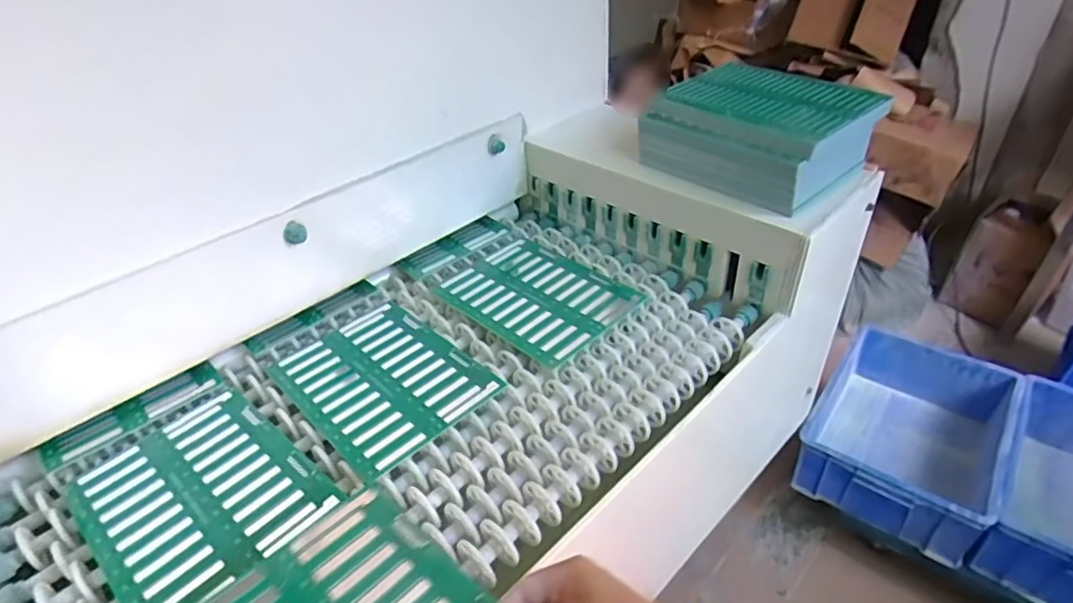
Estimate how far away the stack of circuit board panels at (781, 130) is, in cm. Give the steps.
Endpoints: (641, 115), (863, 166)
True size: about 26.9 cm
Size in the image = sqrt((863 - 641)^2 + (166 - 115)^2) = 228 px
Focal length: about 590 px
Distance = focal length * true size / size in the image = 590 * 26.9 / 228 = 69.6 cm
